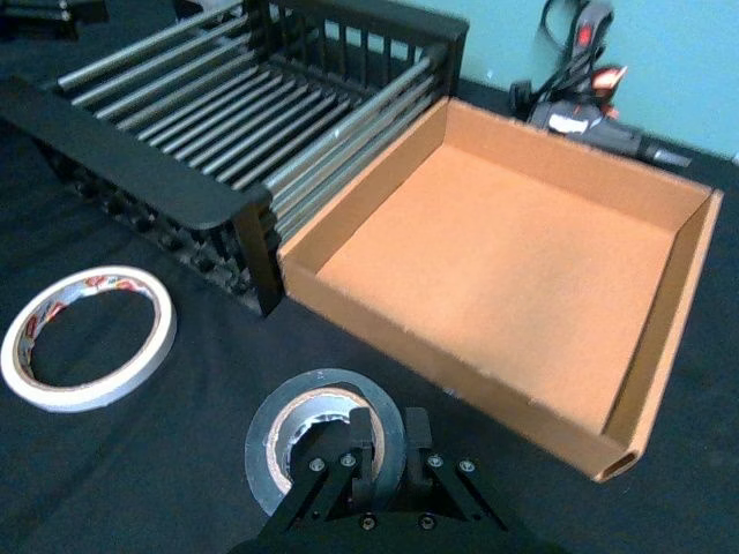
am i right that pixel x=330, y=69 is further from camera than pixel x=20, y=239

yes

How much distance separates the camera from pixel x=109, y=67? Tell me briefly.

Roughly 33.7 cm from the viewpoint.

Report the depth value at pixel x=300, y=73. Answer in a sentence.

It's 43.5 cm away.

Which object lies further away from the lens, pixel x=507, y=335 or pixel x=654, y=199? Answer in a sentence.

I think pixel x=654, y=199.

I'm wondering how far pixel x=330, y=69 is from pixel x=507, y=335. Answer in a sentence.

The distance is about 30.1 cm.

